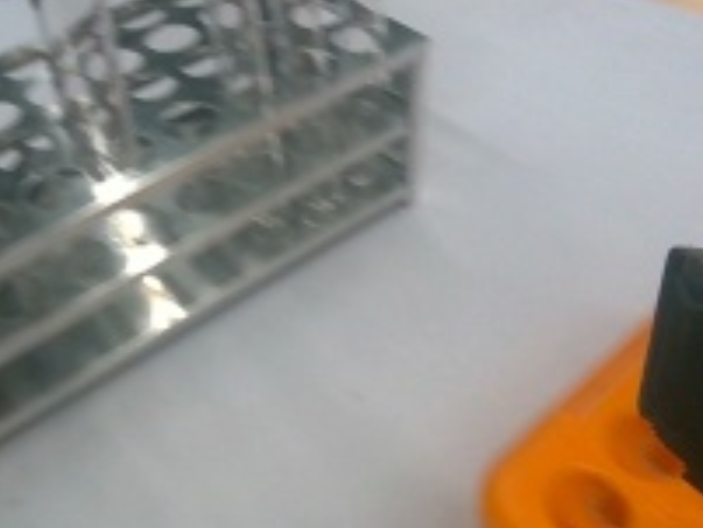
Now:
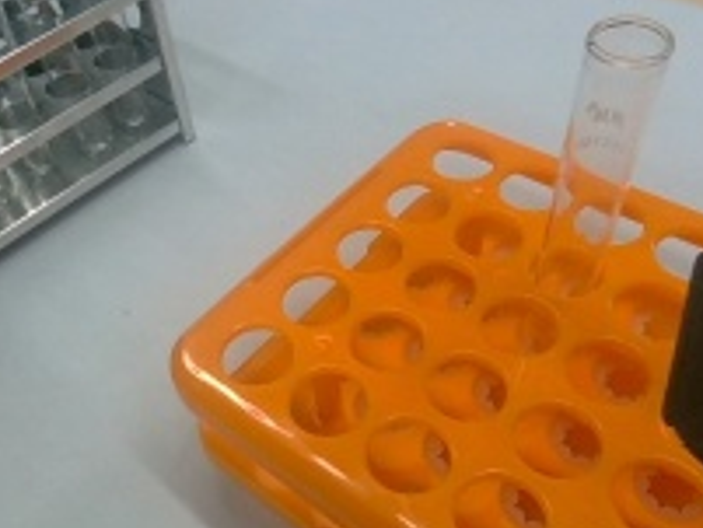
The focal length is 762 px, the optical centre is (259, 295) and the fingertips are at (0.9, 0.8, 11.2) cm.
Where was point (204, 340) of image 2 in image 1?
[524, 479]
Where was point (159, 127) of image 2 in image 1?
[386, 190]
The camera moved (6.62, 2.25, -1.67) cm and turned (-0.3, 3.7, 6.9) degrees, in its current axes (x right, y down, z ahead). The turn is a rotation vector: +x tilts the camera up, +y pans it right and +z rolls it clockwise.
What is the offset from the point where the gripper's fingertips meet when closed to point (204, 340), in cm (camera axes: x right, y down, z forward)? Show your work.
Match in image 1: (524, 479)
Lens distortion: small
With the camera's turn undone = (524, 479) rotated by (0.3, -3.7, -6.9) degrees = (489, 442)
Parallax in x = 489 - 204 = 285 px
Pixels from centre = 489 - 259 = 230 px
Depth = (focal length * move right - pixels from centre * move ahead) / parallax = (762 * 6.62 - 230 * (-1.67)) / 285 = (5044.44 - (-384.1)) / 285 = 5428.54 / 285 = 19.0 cm
Right of the camera = (x - centre x) * depth / focal length = (204 - 259) * 19.0 / 762 = -1.4 cm
Down from the camera = (y - centre y) * depth / focal length = (340 - 295) * 19.0 / 762 = 1.1 cm
Offset = (right, down, depth) - fingertips = (-1.4, 1.1, 19.0) - (0.9, 0.8, 11.2) = (-2.3, 0.3, 7.8) cm
Is that point where the fingertips would close? no
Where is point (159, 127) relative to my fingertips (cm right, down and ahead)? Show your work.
Match in image 1: (386, 190)
Lens distortion: small
With the camera's turn undone = (386, 190) rotated by (0.3, -3.7, -6.9) degrees = (322, 175)
Parallax in x = 322 - 159 = 163 px
Pixels from centre = 322 - 259 = 63 px
Depth = (focal length * move right - pixels from centre * move ahead) / parallax = (762 * 6.62 - 63 * (-1.67)) / 163 = (5044.44 - (-105.21)) / 163 = 5149.65 / 163 = 31.6 cm
Right of the camera = (x - centre x) * depth / focal length = (159 - 259) * 31.6 / 762 = -4.1 cm
Down from the camera = (y - centre y) * depth / focal length = (127 - 295) * 31.6 / 762 = -7.0 cm
Offset = (right, down, depth) - fingertips = (-4.1, -7.0, 31.6) - (0.9, 0.8, 11.2) = (-5.0, -7.8, 20.4) cm
Is that point where the fingertips would close? no
